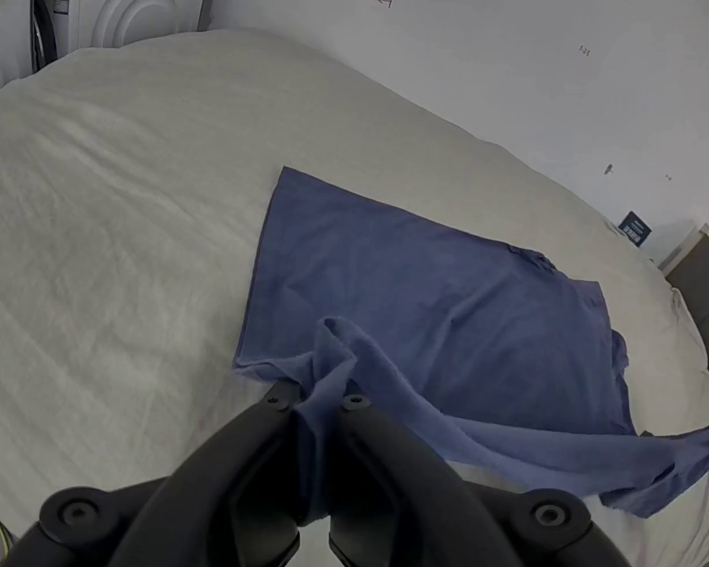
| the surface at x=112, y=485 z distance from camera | 15.2 centimeters |
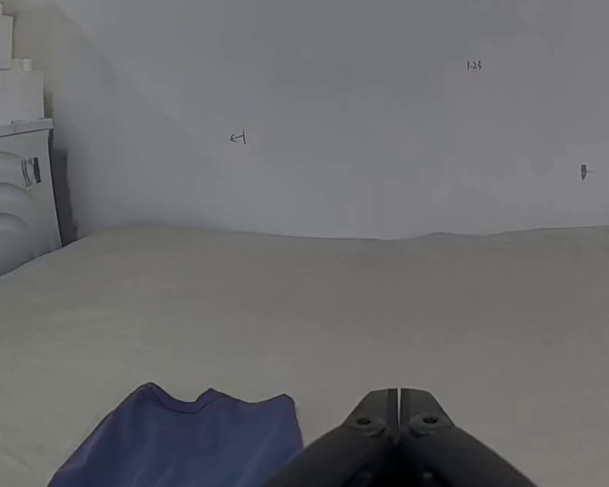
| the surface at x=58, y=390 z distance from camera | 49.4 centimeters |
